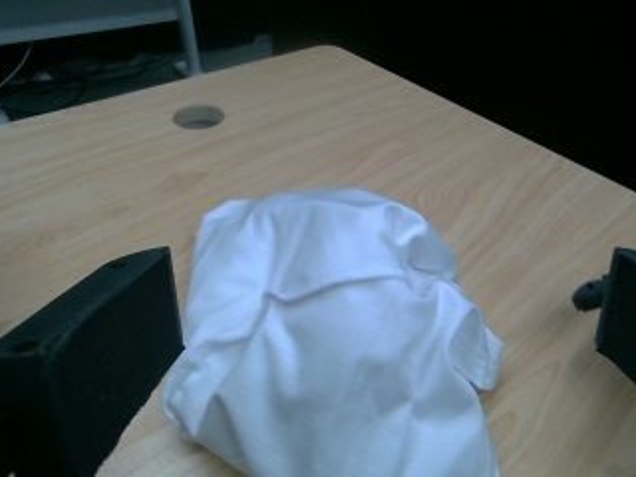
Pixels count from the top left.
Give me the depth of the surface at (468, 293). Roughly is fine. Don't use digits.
Twenty-nine centimetres.

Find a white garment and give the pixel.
(340, 328)

